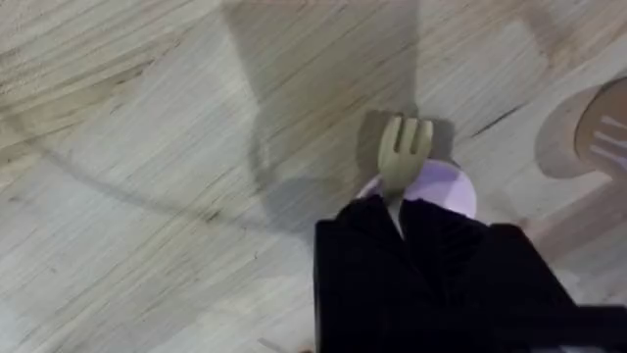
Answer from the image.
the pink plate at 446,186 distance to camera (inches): 8.4
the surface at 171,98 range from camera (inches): 7.0
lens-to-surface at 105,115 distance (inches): 7.0
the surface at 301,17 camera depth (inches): 6.6
